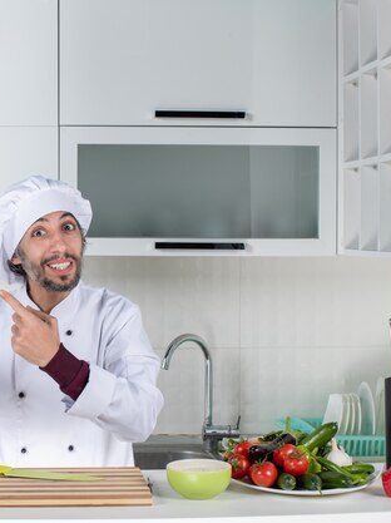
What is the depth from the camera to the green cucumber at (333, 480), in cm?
195.4
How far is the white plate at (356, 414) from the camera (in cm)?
322.5
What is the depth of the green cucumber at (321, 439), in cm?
204.5
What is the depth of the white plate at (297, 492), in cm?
195.5
